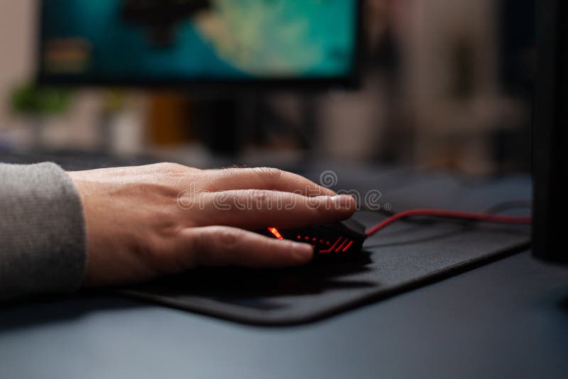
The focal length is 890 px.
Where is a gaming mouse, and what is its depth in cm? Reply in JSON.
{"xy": [325, 237], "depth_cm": 58.7}
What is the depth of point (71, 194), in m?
0.538
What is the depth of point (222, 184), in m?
0.597
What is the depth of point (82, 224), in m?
0.532
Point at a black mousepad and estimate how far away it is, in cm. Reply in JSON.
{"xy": [342, 277], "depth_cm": 55.8}
